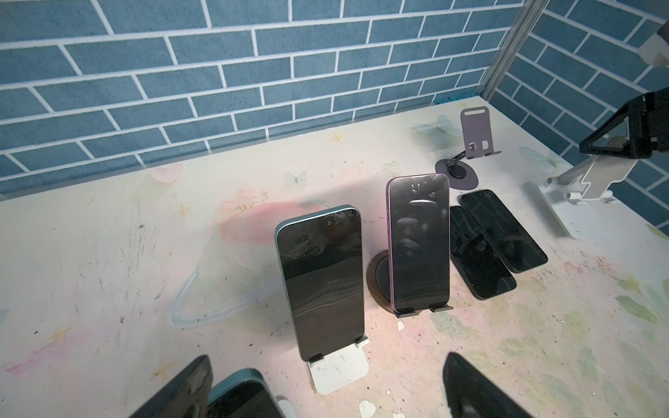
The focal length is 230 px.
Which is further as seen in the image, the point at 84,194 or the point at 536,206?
the point at 536,206

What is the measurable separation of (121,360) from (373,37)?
59.4 cm

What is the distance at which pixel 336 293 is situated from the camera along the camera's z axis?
209 millimetres

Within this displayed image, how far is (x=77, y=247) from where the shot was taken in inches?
12.99

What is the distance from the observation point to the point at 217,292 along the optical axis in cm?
30.9

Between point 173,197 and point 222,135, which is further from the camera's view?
point 222,135

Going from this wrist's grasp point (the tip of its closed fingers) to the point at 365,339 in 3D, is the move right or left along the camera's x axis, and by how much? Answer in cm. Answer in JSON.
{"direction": "right", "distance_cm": 4.1}

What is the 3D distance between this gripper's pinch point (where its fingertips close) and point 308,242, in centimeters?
9.3

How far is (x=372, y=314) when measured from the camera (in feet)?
1.007

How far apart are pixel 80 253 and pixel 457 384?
460 mm

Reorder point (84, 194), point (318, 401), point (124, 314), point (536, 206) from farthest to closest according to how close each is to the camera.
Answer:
point (536, 206) → point (84, 194) → point (124, 314) → point (318, 401)

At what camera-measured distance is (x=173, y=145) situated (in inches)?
17.44

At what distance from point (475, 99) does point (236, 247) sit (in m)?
0.702

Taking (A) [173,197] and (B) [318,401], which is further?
(A) [173,197]

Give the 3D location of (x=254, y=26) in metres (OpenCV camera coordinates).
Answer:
(-0.110, -0.282, 0.357)

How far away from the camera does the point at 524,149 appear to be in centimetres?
53.3

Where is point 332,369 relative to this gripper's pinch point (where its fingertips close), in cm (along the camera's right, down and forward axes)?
(0.6, 10.4, 16.9)

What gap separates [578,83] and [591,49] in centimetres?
5.7

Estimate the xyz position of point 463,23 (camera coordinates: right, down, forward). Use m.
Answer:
(0.287, -0.393, 0.490)

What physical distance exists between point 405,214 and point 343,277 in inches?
3.98

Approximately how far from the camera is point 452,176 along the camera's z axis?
46.3cm

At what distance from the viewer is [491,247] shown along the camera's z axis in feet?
1.223

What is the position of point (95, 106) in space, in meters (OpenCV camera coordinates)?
(-0.350, -0.168, 0.355)

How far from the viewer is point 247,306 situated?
302mm

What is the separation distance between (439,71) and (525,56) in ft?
0.729

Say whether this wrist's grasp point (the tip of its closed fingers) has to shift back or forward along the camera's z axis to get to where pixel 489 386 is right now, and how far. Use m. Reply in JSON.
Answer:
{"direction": "back", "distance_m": 0.022}

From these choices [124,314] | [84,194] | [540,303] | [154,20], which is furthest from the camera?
[84,194]
